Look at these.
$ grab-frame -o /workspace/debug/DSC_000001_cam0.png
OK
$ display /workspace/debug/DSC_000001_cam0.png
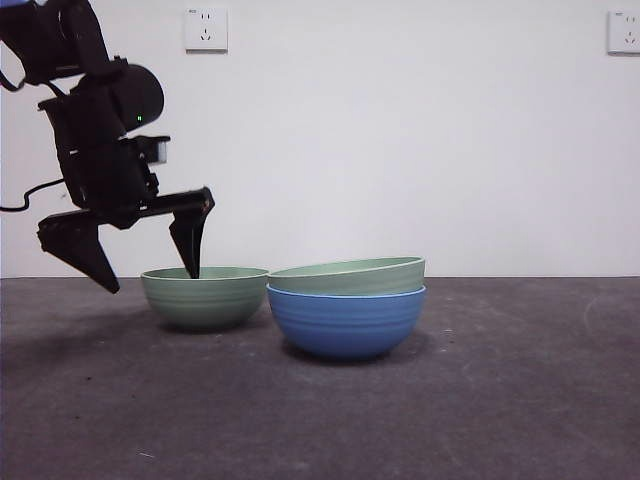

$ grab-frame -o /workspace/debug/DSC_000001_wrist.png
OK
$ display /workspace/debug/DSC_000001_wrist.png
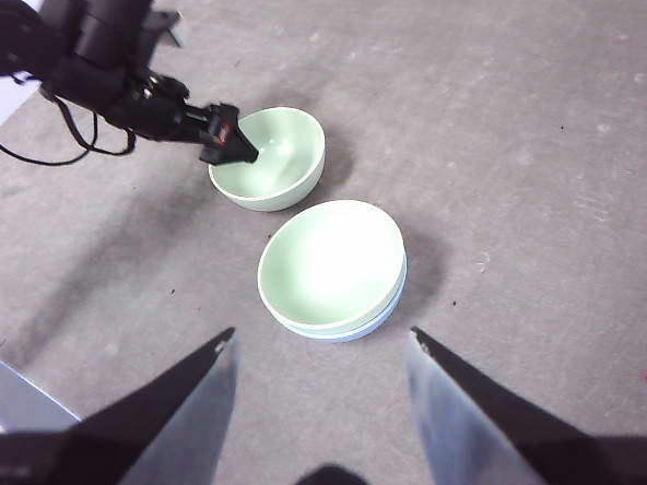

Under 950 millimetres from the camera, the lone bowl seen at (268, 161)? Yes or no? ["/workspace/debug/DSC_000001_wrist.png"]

Yes

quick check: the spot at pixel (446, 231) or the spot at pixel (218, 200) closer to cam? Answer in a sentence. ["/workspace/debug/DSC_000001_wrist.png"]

The spot at pixel (446, 231) sits closer.

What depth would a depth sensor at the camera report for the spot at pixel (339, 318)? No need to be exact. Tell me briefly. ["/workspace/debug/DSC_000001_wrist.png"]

Roughly 447 millimetres from the viewpoint.

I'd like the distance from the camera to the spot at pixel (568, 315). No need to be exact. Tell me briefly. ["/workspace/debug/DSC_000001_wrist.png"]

427 millimetres, roughly.

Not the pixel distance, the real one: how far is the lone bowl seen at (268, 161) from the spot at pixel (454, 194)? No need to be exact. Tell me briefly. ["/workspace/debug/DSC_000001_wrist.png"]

Estimated: 226 millimetres.

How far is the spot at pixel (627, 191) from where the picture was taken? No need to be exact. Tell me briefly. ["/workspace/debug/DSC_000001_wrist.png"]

Close to 473 millimetres.

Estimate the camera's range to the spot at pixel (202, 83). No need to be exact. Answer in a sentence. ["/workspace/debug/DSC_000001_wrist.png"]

It's 732 millimetres away.

